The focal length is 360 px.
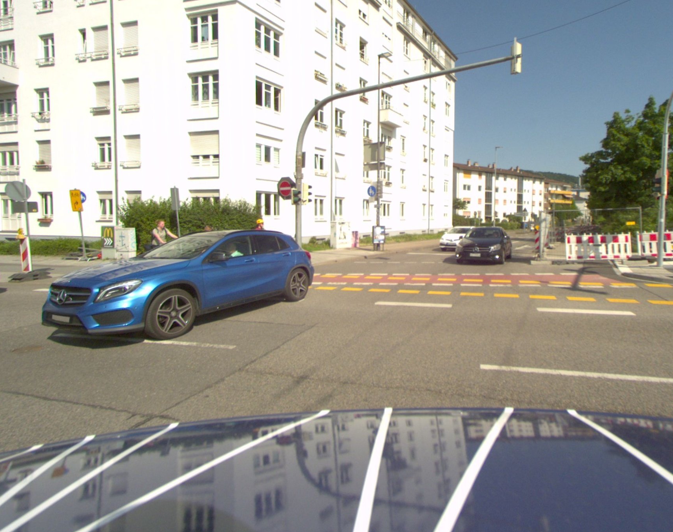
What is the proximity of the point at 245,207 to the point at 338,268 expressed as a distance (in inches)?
233

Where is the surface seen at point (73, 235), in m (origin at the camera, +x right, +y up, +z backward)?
(-13.86, 1.78, -21.52)

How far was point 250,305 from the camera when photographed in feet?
21.6

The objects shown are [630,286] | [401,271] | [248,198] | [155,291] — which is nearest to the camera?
[155,291]

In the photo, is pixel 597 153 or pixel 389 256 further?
pixel 597 153

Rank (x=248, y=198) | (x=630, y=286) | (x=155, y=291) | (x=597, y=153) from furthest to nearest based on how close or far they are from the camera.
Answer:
(x=597, y=153) > (x=248, y=198) > (x=630, y=286) > (x=155, y=291)

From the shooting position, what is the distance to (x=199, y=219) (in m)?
16.2

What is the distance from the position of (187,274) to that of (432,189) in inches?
1269

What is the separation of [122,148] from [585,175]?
32.3m

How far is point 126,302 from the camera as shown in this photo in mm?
4984

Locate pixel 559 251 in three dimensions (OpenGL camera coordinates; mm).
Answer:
(13898, 851, -20341)

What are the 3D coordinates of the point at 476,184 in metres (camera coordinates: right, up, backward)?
(30.69, 17.59, -72.96)

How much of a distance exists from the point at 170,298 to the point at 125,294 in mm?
766

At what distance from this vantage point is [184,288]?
217 inches

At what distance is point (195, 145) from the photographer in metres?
18.0

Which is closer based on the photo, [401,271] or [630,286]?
[630,286]

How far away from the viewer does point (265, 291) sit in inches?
269

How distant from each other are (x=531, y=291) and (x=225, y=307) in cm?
682

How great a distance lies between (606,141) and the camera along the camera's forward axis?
931 inches

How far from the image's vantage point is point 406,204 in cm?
3018

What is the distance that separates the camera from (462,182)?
71060mm

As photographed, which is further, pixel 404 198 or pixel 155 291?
pixel 404 198

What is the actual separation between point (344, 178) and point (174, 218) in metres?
10.8
